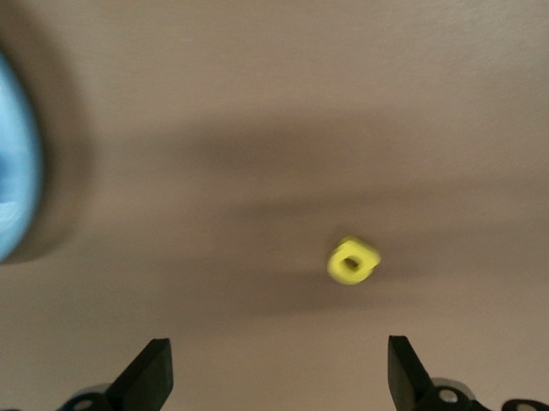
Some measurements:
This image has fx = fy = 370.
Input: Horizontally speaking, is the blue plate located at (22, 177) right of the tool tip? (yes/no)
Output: no
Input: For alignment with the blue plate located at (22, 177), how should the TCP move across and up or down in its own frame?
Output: 15.3 cm left, 7.4 cm up
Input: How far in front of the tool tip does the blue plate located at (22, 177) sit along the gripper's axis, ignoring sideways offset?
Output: roughly 5.1 cm
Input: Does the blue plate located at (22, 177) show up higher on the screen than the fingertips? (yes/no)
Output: yes
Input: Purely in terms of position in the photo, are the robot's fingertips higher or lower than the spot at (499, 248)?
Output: lower
